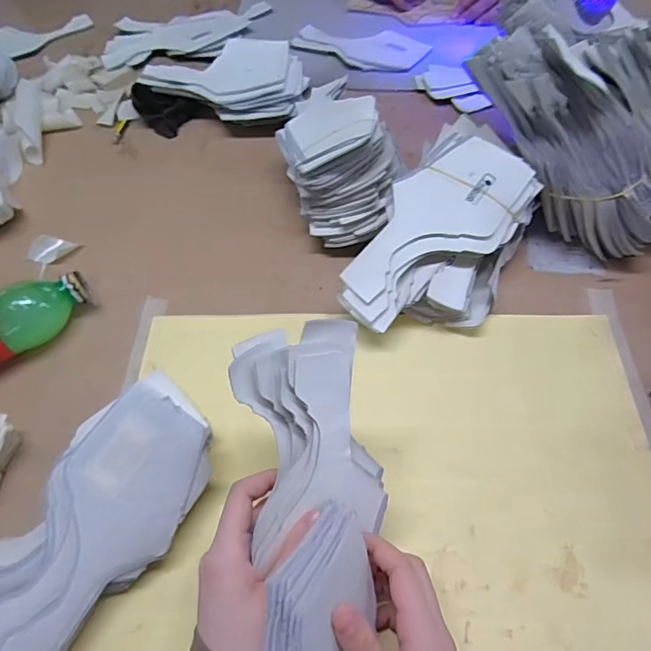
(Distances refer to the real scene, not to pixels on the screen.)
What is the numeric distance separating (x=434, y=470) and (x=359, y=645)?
0.157 m

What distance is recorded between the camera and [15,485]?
40.3cm

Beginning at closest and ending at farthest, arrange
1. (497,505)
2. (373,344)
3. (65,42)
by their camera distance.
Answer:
(497,505) < (373,344) < (65,42)

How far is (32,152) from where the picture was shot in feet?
1.918

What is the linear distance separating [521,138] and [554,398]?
24.1cm

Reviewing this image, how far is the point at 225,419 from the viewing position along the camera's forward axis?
0.417m

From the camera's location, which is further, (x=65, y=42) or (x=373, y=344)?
(x=65, y=42)

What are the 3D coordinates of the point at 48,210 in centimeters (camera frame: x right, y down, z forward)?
(-32.1, -13.3, 55.3)

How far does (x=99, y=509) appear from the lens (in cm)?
33.8

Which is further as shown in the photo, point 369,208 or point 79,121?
point 79,121

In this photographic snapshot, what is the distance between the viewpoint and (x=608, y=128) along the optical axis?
1.354 feet

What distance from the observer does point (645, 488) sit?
1.225 feet

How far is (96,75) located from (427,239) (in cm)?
55.2

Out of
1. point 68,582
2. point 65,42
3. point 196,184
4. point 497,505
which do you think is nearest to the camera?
point 68,582

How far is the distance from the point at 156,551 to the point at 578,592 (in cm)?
30.3

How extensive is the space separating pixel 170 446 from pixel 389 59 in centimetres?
60.1

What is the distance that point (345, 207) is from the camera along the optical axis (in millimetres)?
473

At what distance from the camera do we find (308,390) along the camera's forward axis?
29.8 cm

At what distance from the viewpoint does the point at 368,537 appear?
31.1cm

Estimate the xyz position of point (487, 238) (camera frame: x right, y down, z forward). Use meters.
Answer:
(0.144, -0.077, 0.423)

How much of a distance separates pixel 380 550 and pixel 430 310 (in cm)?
22.2

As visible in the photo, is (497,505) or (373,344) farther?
(373,344)

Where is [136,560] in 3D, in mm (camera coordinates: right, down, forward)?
(-134, 166, 337)
